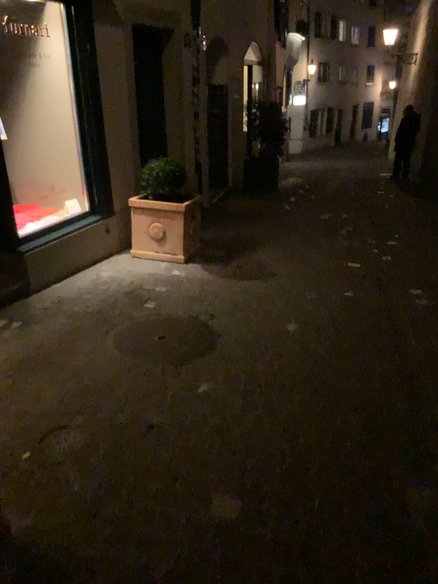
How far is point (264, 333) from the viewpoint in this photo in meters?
3.16

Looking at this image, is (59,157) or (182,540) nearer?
(182,540)

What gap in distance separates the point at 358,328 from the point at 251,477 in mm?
1606

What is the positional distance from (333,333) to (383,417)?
91cm

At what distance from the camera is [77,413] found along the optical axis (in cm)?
232

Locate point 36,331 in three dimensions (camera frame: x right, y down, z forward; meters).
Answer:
(-1.17, 0.29, 3.13)

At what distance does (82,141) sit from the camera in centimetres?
433

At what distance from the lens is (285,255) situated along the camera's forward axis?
15.6 feet

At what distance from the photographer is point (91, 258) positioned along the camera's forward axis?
445 cm

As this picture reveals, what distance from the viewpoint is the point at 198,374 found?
2689 millimetres

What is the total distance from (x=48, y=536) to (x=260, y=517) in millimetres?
731

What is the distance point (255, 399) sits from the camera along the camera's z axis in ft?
8.08

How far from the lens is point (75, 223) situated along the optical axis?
4.27 meters

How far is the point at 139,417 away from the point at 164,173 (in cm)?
275

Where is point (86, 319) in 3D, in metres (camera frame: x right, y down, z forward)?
(-0.89, 0.23, 3.31)

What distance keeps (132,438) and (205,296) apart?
1724mm

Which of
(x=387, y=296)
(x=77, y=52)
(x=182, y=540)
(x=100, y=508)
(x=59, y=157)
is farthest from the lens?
(x=59, y=157)

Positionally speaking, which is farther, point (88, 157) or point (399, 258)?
point (399, 258)

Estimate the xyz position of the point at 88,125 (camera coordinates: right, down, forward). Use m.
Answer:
(-1.14, -1.41, 4.29)

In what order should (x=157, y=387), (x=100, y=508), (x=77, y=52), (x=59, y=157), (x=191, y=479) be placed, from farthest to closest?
(x=59, y=157) → (x=77, y=52) → (x=157, y=387) → (x=191, y=479) → (x=100, y=508)

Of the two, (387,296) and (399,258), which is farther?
(399,258)

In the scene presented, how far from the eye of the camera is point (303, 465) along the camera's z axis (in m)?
2.01

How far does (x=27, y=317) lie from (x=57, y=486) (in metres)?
1.70
